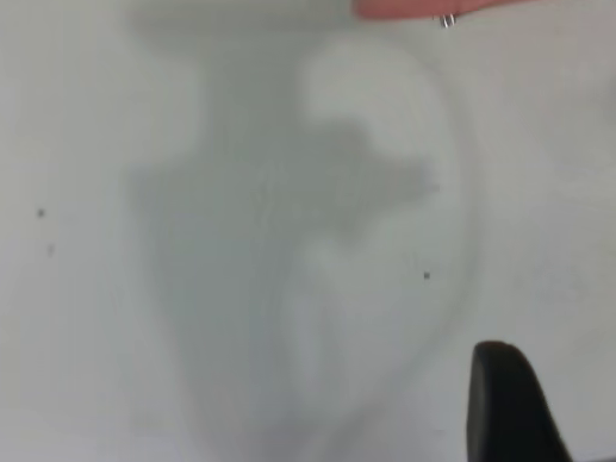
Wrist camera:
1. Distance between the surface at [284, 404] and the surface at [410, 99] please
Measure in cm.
approximately 19.2 centimeters
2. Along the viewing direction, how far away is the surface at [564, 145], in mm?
approximately 404 millimeters
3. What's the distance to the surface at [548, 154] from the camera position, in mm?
approximately 405 millimeters
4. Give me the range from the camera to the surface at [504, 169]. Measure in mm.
approximately 407 millimeters
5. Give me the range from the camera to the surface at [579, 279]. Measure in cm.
approximately 42.1 centimeters
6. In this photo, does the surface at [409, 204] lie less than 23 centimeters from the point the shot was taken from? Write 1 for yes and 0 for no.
0
